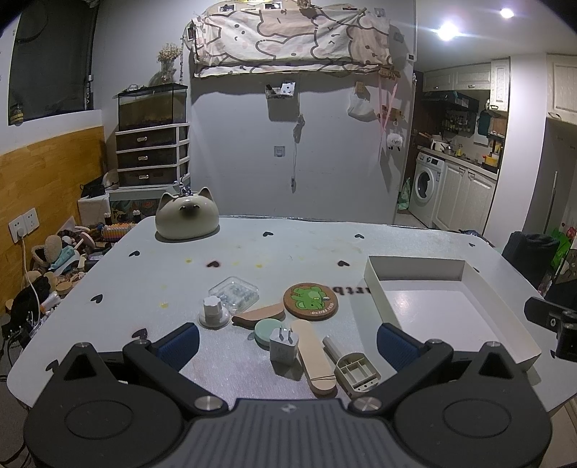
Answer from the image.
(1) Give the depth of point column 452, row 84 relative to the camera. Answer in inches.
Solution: 79.6 in.
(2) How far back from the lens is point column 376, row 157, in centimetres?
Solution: 126.0 cm.
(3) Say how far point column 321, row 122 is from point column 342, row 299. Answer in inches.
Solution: 40.4 in.
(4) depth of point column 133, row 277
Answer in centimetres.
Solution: 50.9 cm.
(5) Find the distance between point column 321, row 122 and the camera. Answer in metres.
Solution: 1.182 m.
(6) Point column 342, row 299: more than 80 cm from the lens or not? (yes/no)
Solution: No.
